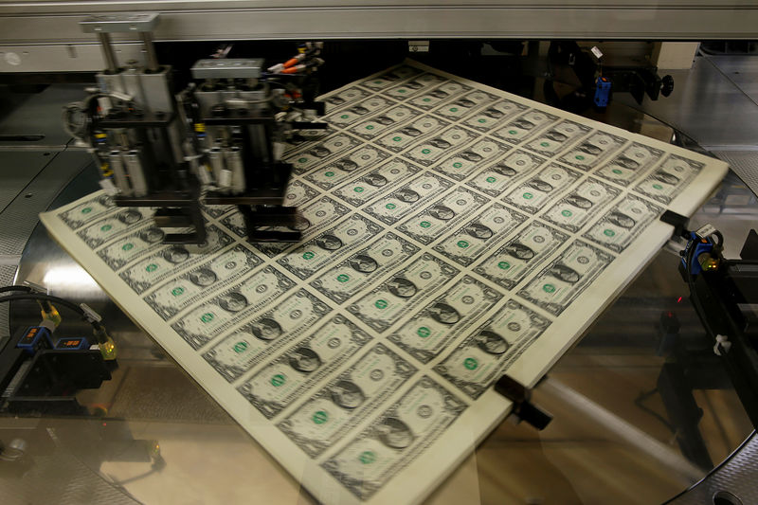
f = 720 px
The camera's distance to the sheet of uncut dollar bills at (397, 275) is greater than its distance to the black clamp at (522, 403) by 19 cm.
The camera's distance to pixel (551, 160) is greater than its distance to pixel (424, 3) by 28 cm.
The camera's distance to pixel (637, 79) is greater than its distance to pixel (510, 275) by 36 cm.
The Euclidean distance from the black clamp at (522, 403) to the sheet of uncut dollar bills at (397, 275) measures 29 cm.
